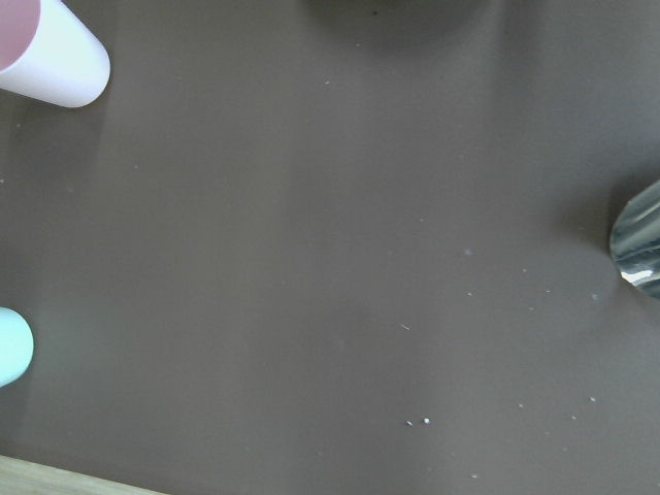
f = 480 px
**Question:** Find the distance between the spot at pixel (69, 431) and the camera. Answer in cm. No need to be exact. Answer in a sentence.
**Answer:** Measured from the camera, the spot at pixel (69, 431) is 35 centimetres away.

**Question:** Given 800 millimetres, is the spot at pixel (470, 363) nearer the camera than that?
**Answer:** Yes.

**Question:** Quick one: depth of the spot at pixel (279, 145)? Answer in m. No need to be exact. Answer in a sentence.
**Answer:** From the viewpoint of this photo, the spot at pixel (279, 145) is 0.33 metres away.

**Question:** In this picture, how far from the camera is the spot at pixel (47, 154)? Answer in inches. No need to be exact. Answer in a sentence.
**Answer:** Looking through the camera, the spot at pixel (47, 154) is about 14 inches away.

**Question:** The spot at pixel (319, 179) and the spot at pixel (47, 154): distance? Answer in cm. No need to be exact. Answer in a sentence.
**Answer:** As the crow flies, the spot at pixel (319, 179) to the spot at pixel (47, 154) is 21 centimetres.

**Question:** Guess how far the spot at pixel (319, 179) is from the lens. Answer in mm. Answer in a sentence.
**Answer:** From the lens, the spot at pixel (319, 179) is about 328 millimetres away.

